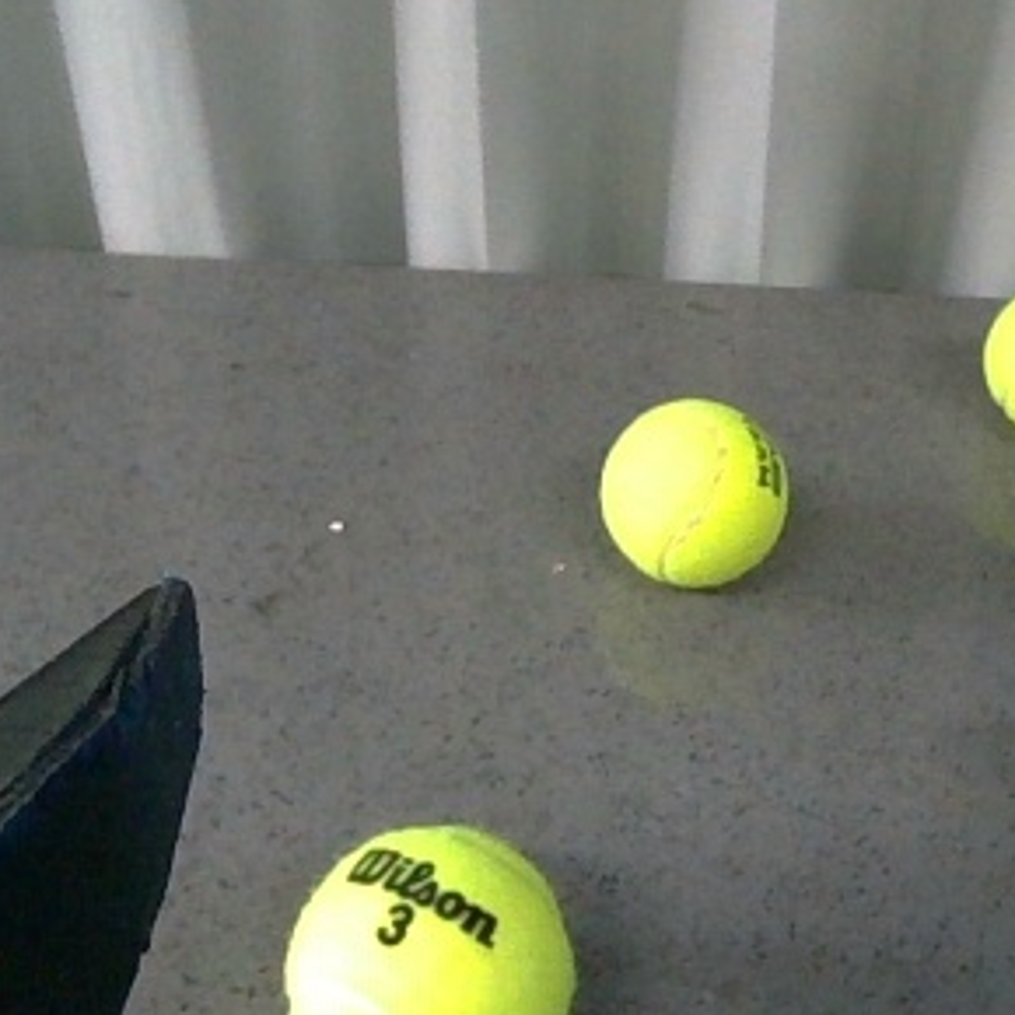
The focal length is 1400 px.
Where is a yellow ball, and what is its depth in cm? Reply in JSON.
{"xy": [428, 967], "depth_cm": 31.2}
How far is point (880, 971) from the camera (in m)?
0.380
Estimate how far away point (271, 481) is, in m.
0.551
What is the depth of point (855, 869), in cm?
40.8
